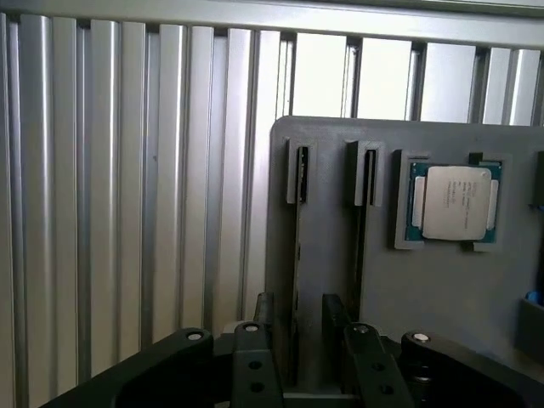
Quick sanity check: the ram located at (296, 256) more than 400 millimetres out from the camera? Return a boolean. False
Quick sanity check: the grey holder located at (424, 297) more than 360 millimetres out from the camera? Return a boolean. False
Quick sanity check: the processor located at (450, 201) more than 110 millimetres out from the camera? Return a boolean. True
